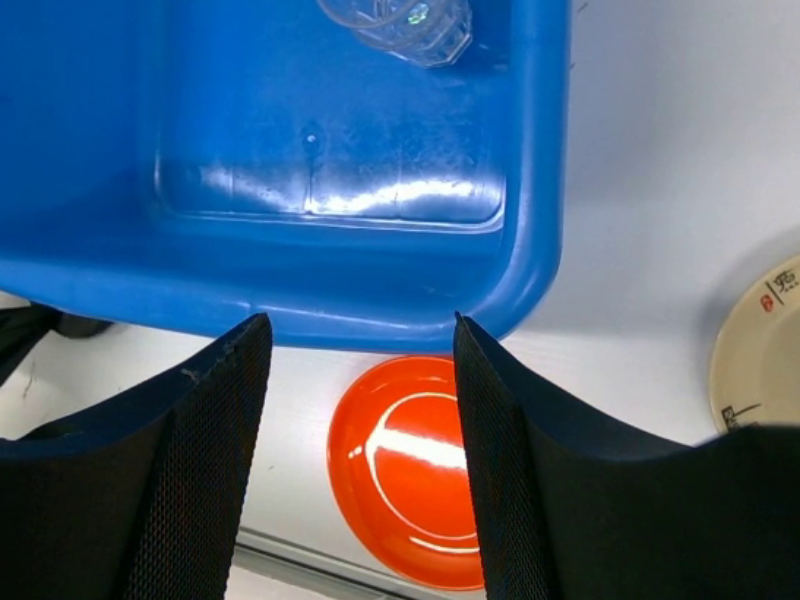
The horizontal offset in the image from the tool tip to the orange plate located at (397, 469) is 1.5 cm right.
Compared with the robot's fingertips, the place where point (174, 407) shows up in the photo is lower.
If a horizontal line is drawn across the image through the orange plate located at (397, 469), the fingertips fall above it.
